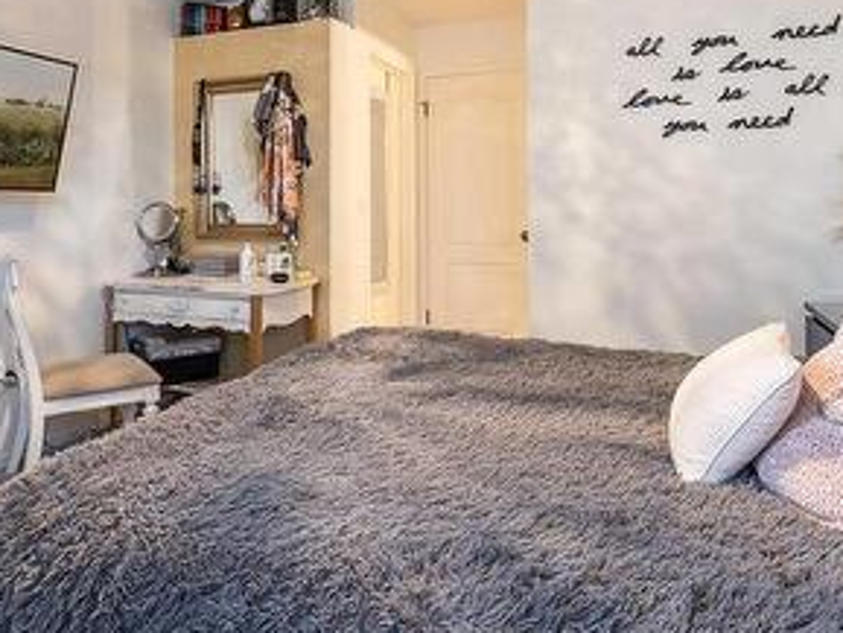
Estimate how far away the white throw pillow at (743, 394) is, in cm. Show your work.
Opposite edges: (791, 342), (672, 463)
True span ≈ 25.3 cm
Span in pixels = √((791 − 672)² + (463 − 342)²) = 170 px
Focal length ≈ 700 px
Distance from the camera = focal length × true span ÷ span in pixels = 700 × 25.3 ÷ 170 = 104.2 cm
